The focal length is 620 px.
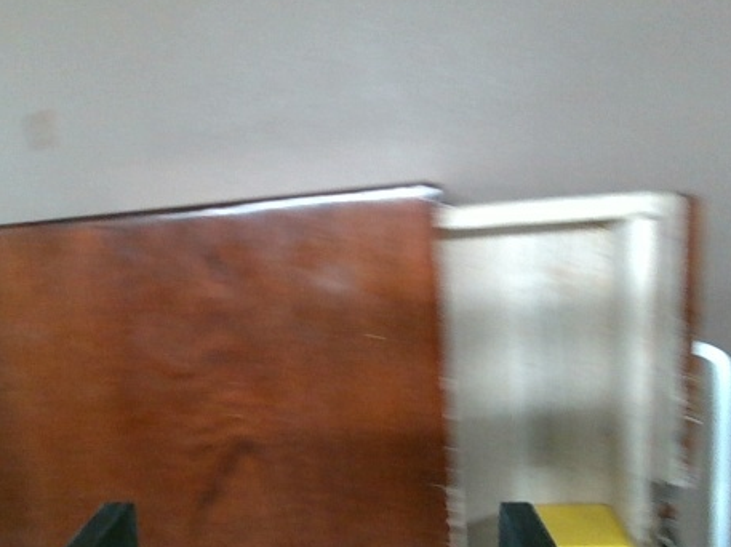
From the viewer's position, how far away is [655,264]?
1.061 feet

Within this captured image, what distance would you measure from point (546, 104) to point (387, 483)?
304 millimetres

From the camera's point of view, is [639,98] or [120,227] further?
[639,98]

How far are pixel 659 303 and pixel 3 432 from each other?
0.346 m

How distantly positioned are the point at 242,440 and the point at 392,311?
0.320 feet

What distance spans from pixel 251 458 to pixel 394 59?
12.23 inches

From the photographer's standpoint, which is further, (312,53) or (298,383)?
(312,53)

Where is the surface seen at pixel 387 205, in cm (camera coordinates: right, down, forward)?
(0.9, -2.9, 27.5)

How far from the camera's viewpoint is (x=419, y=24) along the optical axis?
0.462 m

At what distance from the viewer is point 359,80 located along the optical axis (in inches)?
18.57

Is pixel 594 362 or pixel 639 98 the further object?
pixel 639 98

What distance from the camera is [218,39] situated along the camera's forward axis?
0.477 metres

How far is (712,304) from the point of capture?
46.7cm

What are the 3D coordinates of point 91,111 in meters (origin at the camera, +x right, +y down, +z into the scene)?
(-0.221, -0.131, 0.494)

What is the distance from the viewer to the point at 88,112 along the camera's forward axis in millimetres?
494

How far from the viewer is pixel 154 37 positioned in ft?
1.580

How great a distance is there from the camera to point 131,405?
29.8cm

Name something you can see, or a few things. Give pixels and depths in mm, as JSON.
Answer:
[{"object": "drawer", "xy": [546, 379], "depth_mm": 387}, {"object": "yellow block", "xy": [584, 539], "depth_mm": 344}, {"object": "box lid", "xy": [195, 429], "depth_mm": 297}]
